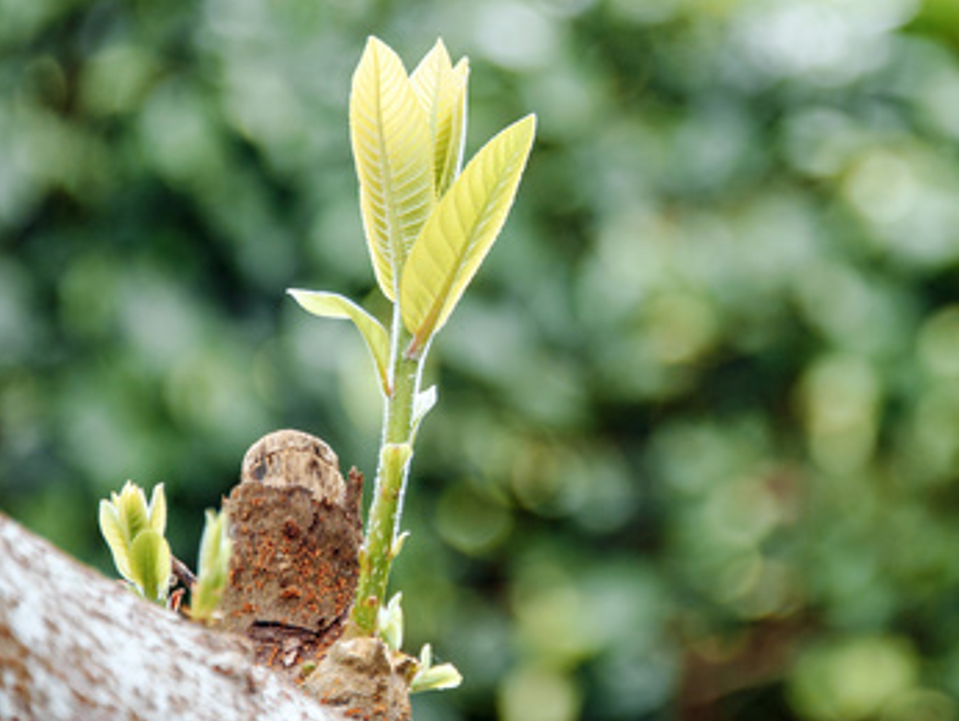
The image puts the brown nodule on branch at (292,550) at a depth of 0.385m.
The range from the camera to the surface at (142,572) is 0.380m.
Looking through the camera, the young sprout at (417,256) is about 0.372m away.
The distance between the lens and the thin stem at (389,483) is 0.372m.
In camera coordinates, the surface at (419,264) has a depth of 0.374m.
The green leaf at (389,159) has a depth from the camera of 0.377m.
The surface at (317,500) is at a depth of 0.389m.
Along the camera's viewing axis, the surface at (23,592) is 0.318m out.
